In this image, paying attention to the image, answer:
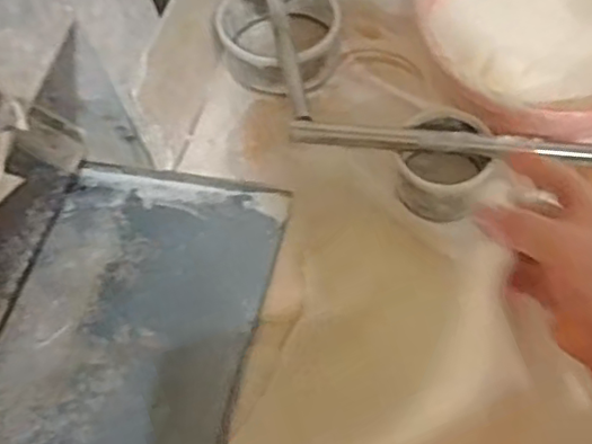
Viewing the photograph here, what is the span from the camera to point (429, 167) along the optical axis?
71.2cm

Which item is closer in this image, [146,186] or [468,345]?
[468,345]

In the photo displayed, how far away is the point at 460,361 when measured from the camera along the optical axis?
38.6 centimetres

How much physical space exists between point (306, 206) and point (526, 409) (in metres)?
0.322

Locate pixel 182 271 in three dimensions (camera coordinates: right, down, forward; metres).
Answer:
(-0.101, 0.046, 0.675)

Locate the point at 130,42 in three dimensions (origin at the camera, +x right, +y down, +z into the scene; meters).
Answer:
(-0.135, -0.151, 0.623)

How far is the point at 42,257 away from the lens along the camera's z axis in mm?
697

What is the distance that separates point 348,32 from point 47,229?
0.393m

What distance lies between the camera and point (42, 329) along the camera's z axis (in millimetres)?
659

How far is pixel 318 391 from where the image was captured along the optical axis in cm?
61.1

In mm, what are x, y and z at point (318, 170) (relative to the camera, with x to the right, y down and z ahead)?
(25, -51, 711)

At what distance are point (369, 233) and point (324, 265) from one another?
0.176ft

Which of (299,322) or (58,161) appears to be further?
(58,161)

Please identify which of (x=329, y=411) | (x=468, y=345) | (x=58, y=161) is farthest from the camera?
(x=58, y=161)

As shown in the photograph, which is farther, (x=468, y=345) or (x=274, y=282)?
(x=274, y=282)

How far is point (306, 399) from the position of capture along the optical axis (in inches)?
23.94

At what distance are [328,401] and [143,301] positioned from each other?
19.1cm

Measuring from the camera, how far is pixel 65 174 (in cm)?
71.0

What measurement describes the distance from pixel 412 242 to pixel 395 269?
3.4cm

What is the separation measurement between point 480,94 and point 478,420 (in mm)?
352

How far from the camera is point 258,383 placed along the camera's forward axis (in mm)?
611

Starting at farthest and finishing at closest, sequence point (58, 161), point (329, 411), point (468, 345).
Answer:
1. point (58, 161)
2. point (329, 411)
3. point (468, 345)

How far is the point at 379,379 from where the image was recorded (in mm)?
617
